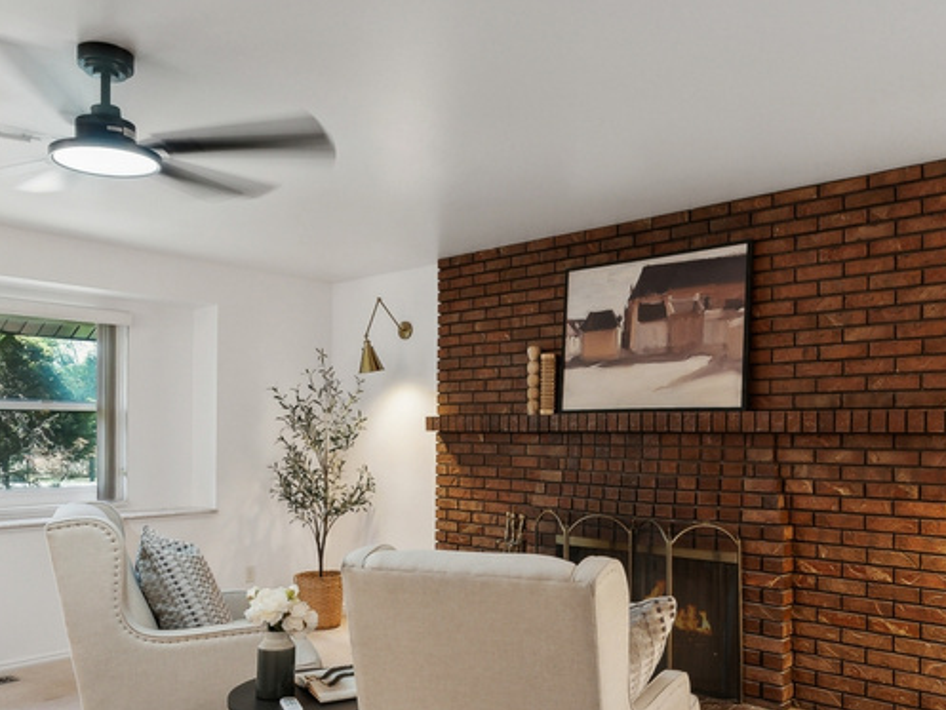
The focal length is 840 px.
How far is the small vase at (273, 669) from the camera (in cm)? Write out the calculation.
Endpoints: (277, 630), (274, 701)
True span ≈ 21.7 cm
Apparent span = sqrt((277 - 274)^2 + (701 - 630)^2) = 71 px
Depth = focal length * true span / apparent span = 840 * 21.7 / 71 = 256.7 cm
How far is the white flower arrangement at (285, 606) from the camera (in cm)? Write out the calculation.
Endpoints: (244, 614), (317, 614)
True span ≈ 22.1 cm
Apparent span = 317 - 244 = 73 px
Depth = focal length * true span / apparent span = 840 * 22.1 / 73 = 254.3 cm
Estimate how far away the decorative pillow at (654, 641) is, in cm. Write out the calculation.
Endpoints: (636, 601), (635, 699)
True span ≈ 25.5 cm
Apparent span = sqrt((636 - 635)^2 + (699 - 601)^2) = 98 px
Depth = focal length * true span / apparent span = 840 * 25.5 / 98 = 218.6 cm
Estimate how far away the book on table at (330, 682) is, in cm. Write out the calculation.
Endpoints: (299, 686), (354, 676)
True span ≈ 17.9 cm
Apparent span = sqrt((354 - 299)^2 + (686 - 676)^2) = 56 px
Depth = focal length * true span / apparent span = 840 * 17.9 / 56 = 268.5 cm
